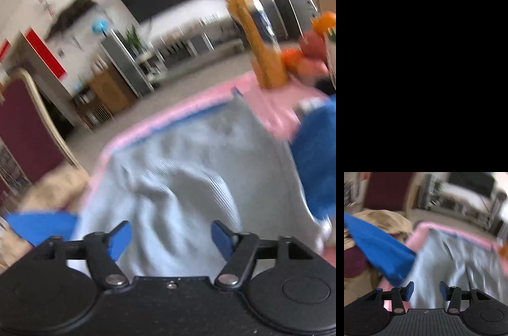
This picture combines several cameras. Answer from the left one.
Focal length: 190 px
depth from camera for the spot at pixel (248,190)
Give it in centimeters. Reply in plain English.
Relative to the camera, the spot at pixel (248,190) sits at a depth of 25.4 cm.
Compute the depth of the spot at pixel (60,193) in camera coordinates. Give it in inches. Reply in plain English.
The estimated depth of the spot at pixel (60,193) from the camera is 20.5 in.
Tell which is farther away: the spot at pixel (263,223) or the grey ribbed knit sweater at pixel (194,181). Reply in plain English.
Between the spot at pixel (263,223) and the grey ribbed knit sweater at pixel (194,181), the more distant from the lens is the grey ribbed knit sweater at pixel (194,181).
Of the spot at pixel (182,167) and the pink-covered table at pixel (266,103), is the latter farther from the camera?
Yes
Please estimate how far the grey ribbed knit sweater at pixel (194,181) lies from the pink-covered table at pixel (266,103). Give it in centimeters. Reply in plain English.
The real-world distance between the grey ribbed knit sweater at pixel (194,181) and the pink-covered table at pixel (266,103) is approximately 27.0 cm.
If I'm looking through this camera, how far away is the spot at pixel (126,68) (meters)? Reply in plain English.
The spot at pixel (126,68) lies at roughly 2.107 m from the camera.
